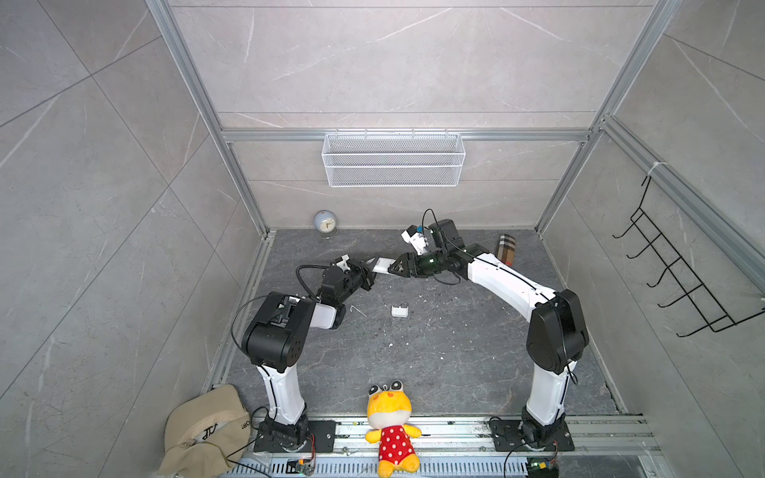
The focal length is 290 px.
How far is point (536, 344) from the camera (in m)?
0.523
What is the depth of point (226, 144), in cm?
94.1
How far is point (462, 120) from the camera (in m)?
0.914
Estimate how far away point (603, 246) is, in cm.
94.3
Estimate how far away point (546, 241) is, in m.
1.251
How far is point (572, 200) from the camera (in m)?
1.081
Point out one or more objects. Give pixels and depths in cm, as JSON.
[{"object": "aluminium rail", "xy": [456, 436], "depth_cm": 76.3}, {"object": "white wire mesh basket", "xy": [350, 163], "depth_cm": 90.0}, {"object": "plaid cylindrical can", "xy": [507, 242], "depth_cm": 114.2}, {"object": "beige cap", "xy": [208, 433], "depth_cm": 75.2}, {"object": "small round clock", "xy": [324, 221], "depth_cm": 116.1}, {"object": "yellow frog plush toy", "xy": [389, 406], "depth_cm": 72.7}]
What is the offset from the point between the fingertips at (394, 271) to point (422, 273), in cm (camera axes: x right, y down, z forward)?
7.6, 0.3, -6.9
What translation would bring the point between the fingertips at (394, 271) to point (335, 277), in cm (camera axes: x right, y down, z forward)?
-15.5, 1.1, -10.5
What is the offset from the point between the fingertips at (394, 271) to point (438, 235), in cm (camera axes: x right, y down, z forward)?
10.8, -9.7, -13.1
